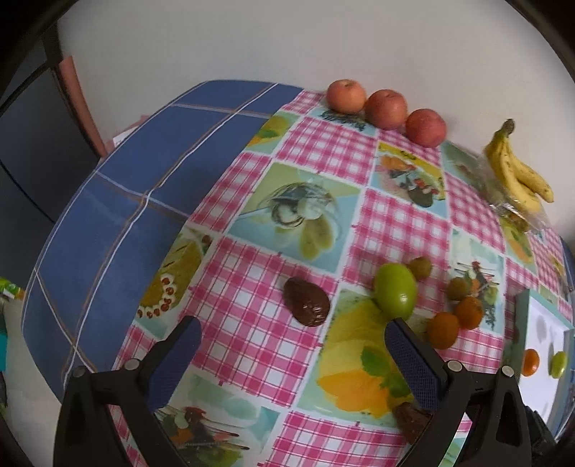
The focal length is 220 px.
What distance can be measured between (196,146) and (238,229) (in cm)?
17.4

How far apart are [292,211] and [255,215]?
40 mm

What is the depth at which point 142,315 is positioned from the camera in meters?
0.175

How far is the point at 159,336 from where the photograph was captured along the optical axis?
0.551 feet

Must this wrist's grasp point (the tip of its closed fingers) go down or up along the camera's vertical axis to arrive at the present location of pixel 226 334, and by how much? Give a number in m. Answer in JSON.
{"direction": "down", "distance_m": 0.036}

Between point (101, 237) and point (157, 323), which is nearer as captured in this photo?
point (157, 323)

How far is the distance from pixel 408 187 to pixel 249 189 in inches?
7.93

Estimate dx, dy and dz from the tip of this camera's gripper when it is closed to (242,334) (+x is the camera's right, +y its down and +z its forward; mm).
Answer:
(-41, 34, 44)

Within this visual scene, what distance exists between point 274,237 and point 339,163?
134mm

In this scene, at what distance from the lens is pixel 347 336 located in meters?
0.178

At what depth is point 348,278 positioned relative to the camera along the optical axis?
7.90 inches

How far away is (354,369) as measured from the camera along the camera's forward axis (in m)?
0.164

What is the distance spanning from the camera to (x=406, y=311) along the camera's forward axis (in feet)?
0.541

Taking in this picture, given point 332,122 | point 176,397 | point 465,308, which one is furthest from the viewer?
point 332,122

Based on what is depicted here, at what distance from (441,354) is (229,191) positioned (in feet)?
0.959

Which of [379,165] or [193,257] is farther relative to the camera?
[379,165]

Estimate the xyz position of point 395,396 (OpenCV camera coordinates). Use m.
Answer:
(0.094, 0.130, 0.152)

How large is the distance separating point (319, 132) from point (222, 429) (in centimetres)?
37.7

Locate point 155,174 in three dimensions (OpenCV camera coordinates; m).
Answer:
(-0.193, -0.111, 0.255)

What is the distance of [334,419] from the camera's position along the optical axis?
0.144 meters

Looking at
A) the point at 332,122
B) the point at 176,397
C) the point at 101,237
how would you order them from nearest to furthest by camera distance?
the point at 176,397, the point at 101,237, the point at 332,122

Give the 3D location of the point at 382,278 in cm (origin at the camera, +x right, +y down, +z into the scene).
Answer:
(7.7, 2.2, 17.3)

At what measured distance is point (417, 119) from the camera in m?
0.275

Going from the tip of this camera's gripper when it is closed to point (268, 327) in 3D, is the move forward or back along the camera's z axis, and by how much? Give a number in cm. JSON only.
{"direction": "forward", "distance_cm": 4.8}

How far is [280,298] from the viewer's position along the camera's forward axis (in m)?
0.190

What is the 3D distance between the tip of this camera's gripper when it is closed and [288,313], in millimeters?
57

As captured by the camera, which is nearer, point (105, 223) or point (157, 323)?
point (157, 323)
